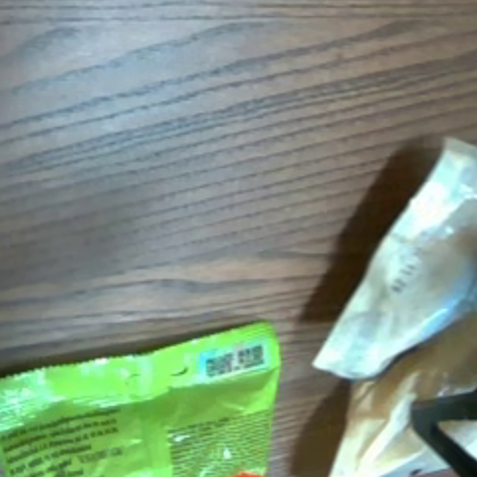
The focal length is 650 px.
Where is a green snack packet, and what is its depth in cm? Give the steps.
Location: (129, 434)
Edges: (5, 470), (270, 415)
Span in the image = sqrt((270 - 5)**2 + (470 - 415)**2) = 271 px
Real span ~ 13.0 cm
Distance from the camera = focal length * real span / span in the image = 650 * 13.0 / 271 = 31.2 cm
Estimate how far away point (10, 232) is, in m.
0.293
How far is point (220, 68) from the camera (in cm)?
32.5
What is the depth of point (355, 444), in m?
0.346
